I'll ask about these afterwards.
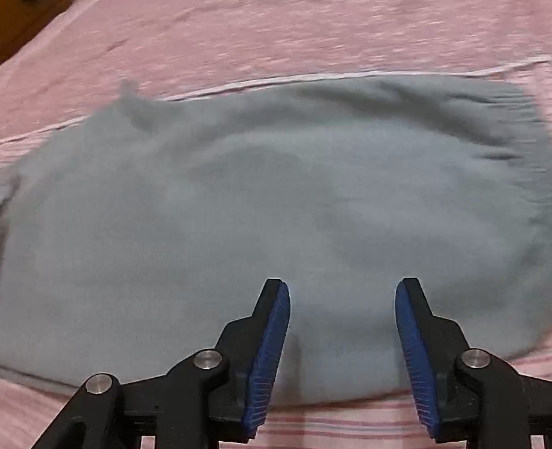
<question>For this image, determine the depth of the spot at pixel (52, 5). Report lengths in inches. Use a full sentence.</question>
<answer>The camera's distance to the spot at pixel (52, 5) comes out to 72.7 in.</answer>
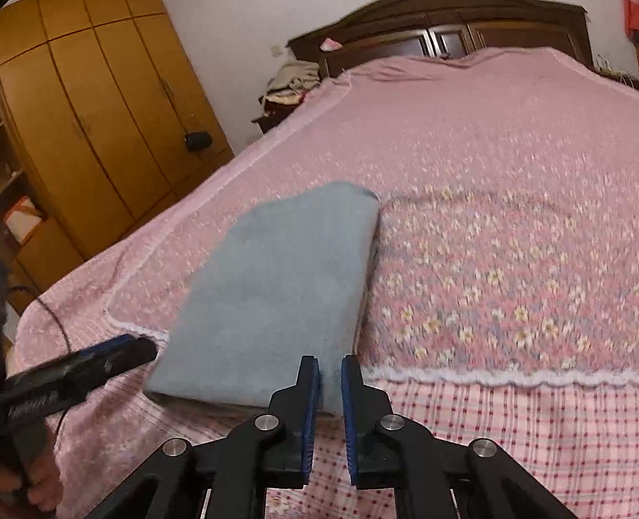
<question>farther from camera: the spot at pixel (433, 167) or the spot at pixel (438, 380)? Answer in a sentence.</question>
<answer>Measured from the camera, the farther of the spot at pixel (433, 167) and the spot at pixel (438, 380) is the spot at pixel (433, 167).</answer>
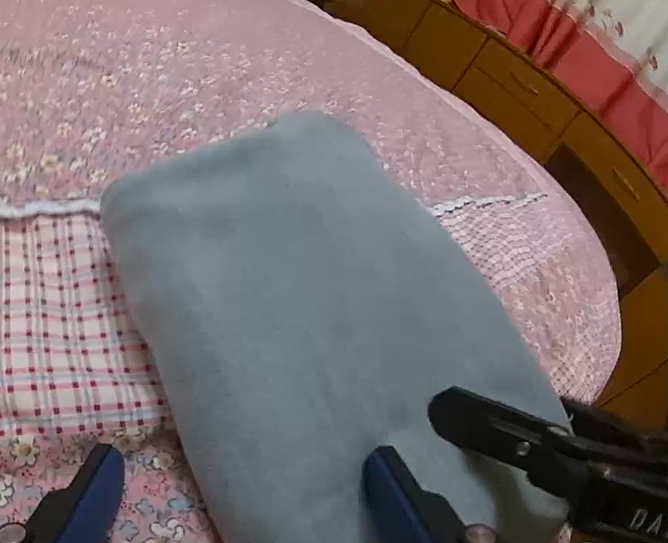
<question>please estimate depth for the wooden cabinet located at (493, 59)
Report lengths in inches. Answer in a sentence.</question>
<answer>The depth at the wooden cabinet located at (493, 59) is 58.9 in.</answer>
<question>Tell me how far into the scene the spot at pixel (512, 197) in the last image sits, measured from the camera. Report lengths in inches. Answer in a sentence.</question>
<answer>The range from the camera to the spot at pixel (512, 197) in the last image is 17.7 in.</answer>
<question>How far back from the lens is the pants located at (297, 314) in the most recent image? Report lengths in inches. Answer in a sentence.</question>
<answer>Along the camera's viewing axis, the pants located at (297, 314) in the most recent image is 4.7 in out.</answer>
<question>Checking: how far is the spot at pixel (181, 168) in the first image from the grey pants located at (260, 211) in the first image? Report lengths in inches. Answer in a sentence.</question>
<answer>As the crow flies, the spot at pixel (181, 168) in the first image to the grey pants located at (260, 211) in the first image is 2.7 in.</answer>
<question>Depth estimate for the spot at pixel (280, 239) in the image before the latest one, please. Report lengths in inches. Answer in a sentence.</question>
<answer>The spot at pixel (280, 239) in the image before the latest one has a depth from the camera of 9.0 in.</answer>
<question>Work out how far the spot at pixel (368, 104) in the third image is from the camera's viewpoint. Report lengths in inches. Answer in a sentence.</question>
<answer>The spot at pixel (368, 104) in the third image appears at a camera distance of 16.2 in.</answer>
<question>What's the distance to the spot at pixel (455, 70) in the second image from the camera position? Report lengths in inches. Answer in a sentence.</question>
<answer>The camera sees the spot at pixel (455, 70) in the second image at a depth of 44.3 in.</answer>
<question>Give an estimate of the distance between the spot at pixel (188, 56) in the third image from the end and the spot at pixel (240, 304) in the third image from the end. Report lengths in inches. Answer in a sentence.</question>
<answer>Taking depth into account, the spot at pixel (188, 56) in the third image from the end and the spot at pixel (240, 304) in the third image from the end are 10.3 in apart.</answer>
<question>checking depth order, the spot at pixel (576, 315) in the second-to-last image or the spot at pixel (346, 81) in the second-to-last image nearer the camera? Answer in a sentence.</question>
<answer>Looking at the spot at pixel (576, 315) in the second-to-last image and the spot at pixel (346, 81) in the second-to-last image, the camera sits closer to the spot at pixel (576, 315) in the second-to-last image.</answer>
